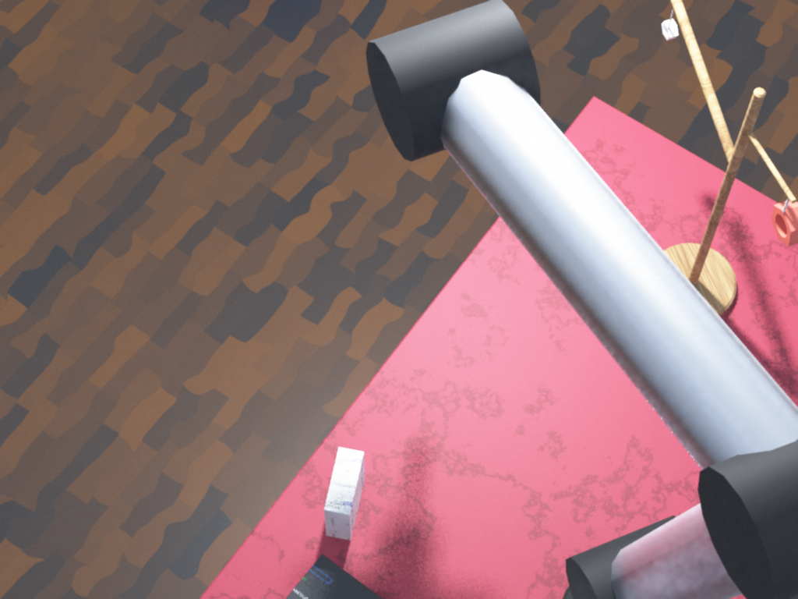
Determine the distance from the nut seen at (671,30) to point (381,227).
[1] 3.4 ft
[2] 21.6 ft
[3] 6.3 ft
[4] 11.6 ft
1
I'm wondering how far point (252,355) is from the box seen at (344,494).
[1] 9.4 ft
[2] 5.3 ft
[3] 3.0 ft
3
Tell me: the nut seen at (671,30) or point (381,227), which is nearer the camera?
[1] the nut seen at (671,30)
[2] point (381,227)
1
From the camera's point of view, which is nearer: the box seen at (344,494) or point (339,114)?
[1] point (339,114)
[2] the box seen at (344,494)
2
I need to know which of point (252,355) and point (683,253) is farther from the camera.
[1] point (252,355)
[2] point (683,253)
1
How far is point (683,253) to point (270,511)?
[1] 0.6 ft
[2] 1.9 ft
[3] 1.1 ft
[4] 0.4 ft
2
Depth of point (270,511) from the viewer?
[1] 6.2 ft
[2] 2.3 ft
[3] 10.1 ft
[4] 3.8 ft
1
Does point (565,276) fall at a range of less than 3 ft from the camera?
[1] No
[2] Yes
1
